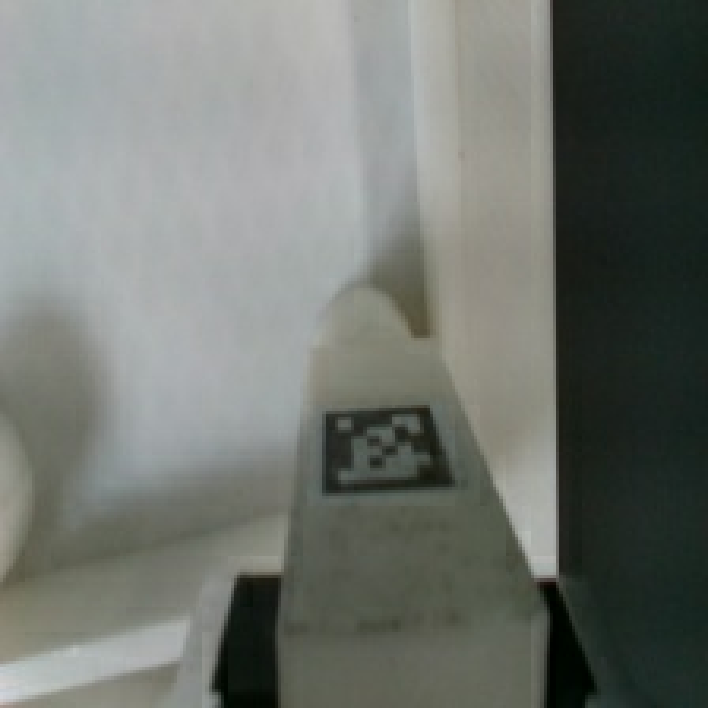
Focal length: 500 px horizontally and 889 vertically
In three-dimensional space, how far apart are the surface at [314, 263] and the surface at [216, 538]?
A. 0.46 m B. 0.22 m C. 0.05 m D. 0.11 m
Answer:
C
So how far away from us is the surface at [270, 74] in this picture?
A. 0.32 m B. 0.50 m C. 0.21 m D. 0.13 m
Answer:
D
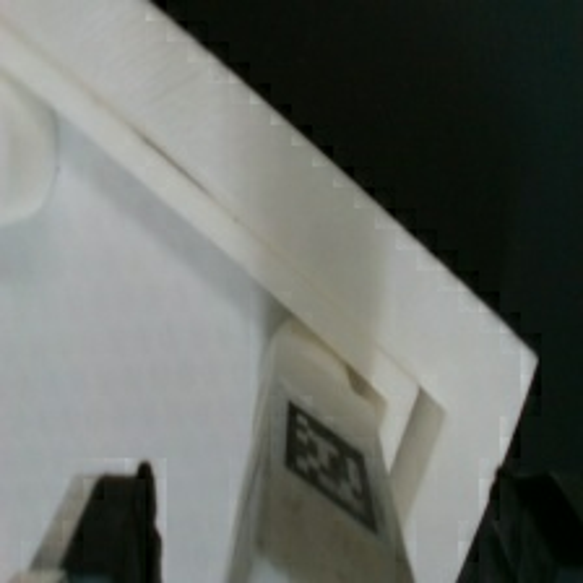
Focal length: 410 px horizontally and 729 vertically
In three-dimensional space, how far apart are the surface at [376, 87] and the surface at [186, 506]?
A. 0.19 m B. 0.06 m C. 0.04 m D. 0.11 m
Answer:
D
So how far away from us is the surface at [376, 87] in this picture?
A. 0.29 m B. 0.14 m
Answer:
B
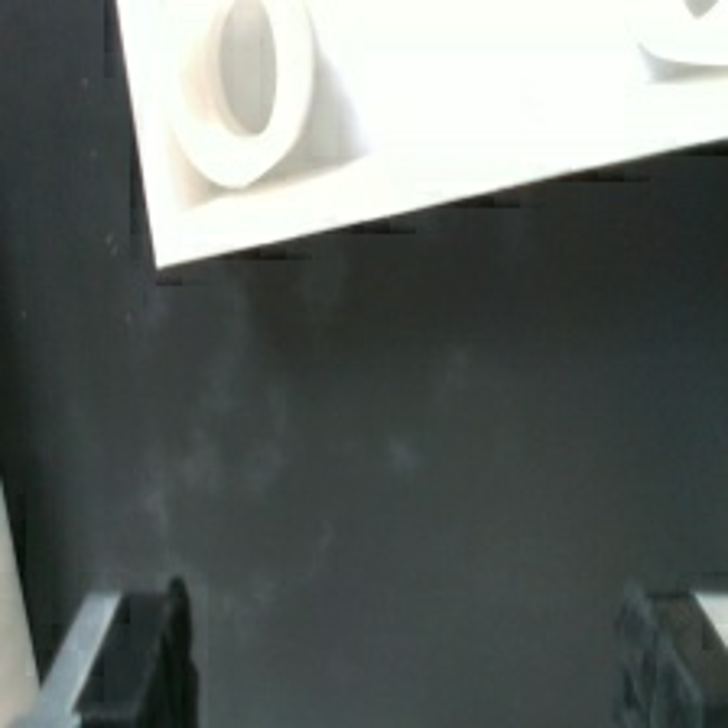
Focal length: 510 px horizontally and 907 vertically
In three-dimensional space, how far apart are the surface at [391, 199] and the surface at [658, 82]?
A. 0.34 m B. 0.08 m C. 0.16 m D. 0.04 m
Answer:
B
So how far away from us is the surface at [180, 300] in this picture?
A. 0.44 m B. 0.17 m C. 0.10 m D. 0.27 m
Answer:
B
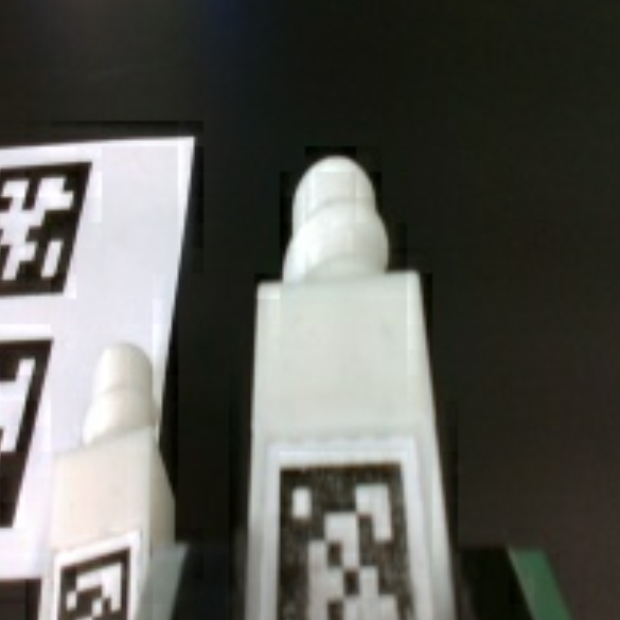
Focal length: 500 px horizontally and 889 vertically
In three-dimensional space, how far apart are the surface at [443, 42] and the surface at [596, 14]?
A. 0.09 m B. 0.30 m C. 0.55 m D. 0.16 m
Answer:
A
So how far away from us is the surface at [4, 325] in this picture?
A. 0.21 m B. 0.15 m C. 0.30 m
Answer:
A
